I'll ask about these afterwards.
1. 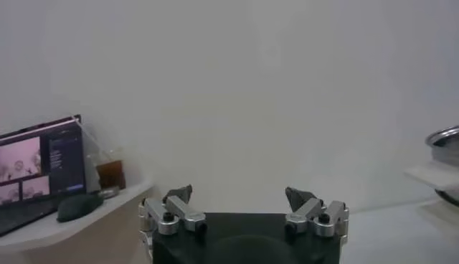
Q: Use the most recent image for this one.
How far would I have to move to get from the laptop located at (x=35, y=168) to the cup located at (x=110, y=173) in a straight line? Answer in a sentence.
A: That's roughly 28.8 cm.
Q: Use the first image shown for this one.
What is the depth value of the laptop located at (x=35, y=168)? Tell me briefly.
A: Estimated at 75.0 cm.
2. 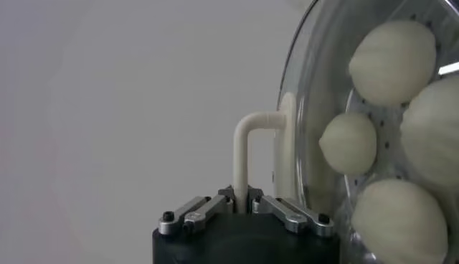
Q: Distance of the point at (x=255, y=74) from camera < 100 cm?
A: yes
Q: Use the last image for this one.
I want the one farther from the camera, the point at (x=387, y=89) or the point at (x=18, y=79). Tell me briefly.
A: Looks like the point at (x=18, y=79).
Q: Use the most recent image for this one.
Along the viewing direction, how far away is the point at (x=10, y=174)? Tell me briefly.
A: Looks like 50.5 cm.
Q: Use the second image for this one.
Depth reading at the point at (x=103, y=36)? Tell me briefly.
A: Roughly 52.5 cm from the viewpoint.
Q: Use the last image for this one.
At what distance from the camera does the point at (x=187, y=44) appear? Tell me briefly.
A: Estimated at 54.0 cm.
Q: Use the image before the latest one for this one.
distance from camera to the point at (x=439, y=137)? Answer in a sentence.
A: The depth is 37.6 cm.
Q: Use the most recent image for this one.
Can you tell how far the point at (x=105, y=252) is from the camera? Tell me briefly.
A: 51.9 cm from the camera.
